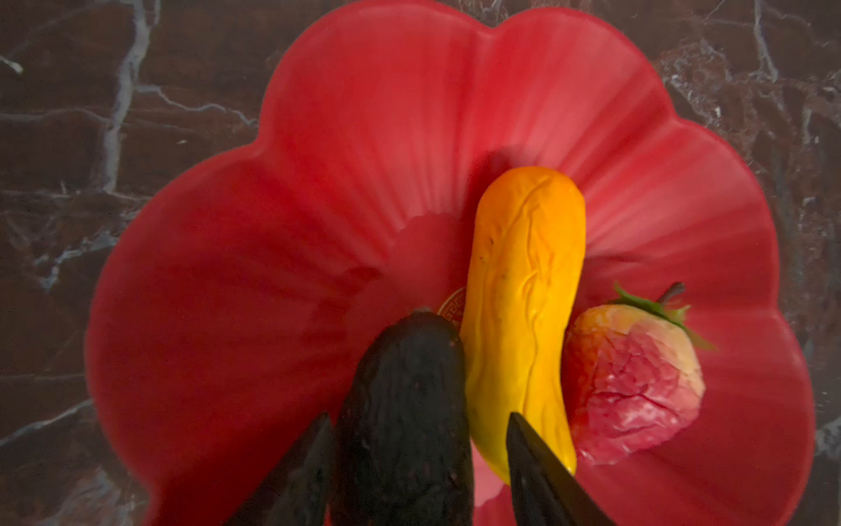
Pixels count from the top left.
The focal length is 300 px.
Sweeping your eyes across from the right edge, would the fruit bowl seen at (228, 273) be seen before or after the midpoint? After.
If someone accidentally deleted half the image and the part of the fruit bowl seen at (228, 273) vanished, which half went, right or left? Left.
